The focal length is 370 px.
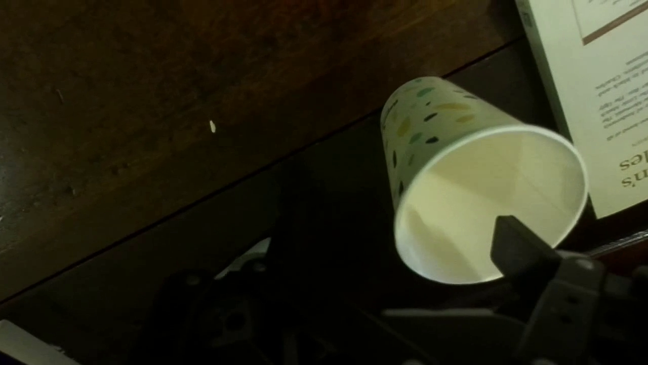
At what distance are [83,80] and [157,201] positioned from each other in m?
0.099

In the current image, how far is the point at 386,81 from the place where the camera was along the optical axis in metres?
0.254

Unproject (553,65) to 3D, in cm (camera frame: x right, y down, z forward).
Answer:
(14.2, -7.5, 23.3)

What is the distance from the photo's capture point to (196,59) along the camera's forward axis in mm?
241

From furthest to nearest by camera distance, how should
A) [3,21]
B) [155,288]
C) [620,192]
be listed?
1. [155,288]
2. [620,192]
3. [3,21]

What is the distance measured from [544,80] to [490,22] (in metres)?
0.056

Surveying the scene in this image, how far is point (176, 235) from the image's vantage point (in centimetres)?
31.5

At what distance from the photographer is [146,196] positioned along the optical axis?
294mm

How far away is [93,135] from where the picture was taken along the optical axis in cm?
26.6

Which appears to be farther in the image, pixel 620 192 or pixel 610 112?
pixel 620 192

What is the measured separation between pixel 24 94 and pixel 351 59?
0.220 meters

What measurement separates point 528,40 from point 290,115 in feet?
0.540

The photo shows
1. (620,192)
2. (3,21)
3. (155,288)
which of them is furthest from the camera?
(155,288)

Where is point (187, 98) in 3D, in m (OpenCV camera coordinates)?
(-0.096, -0.059, 0.254)

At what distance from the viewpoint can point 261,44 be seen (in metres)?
0.238

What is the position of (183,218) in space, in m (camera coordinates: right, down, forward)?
(-0.117, 0.027, 0.305)

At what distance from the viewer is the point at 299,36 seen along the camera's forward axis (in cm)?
23.7

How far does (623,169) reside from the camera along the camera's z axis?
275 millimetres

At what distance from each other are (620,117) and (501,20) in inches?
4.25

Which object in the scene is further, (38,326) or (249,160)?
(38,326)

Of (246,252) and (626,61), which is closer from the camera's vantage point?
(626,61)

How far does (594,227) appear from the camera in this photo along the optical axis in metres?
0.332
